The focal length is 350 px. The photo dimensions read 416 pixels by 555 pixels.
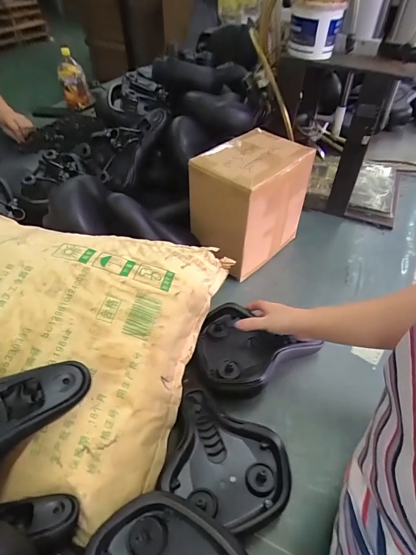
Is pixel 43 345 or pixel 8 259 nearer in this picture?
pixel 43 345

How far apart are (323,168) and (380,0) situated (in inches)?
16.58

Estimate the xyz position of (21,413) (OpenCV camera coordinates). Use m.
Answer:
(-0.187, 0.138, 0.350)

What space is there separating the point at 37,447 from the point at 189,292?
287 millimetres

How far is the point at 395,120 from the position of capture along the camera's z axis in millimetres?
1372

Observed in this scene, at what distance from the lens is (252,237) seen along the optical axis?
29.99 inches

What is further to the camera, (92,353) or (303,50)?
(303,50)

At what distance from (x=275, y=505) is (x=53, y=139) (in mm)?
1245

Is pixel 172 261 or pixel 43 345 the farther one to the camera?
pixel 172 261

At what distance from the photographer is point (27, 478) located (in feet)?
1.285

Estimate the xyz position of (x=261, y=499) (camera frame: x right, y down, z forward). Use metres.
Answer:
(0.074, 0.304, 0.454)

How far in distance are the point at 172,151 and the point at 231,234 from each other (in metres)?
0.272

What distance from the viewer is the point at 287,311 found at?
0.576 meters

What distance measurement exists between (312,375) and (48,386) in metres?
0.475

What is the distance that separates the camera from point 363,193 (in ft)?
3.566

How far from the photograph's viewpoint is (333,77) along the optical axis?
1300 mm

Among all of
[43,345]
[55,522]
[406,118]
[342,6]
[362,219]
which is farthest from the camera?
[406,118]

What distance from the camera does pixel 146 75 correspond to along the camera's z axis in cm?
164.0

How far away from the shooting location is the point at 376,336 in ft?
1.575

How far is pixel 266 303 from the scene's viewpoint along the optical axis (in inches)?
25.05

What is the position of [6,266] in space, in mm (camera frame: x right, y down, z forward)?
(-276, -13, 495)

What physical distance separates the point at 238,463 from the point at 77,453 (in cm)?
22.5

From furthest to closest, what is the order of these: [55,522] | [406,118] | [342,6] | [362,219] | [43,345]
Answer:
[406,118] → [362,219] → [342,6] → [43,345] → [55,522]
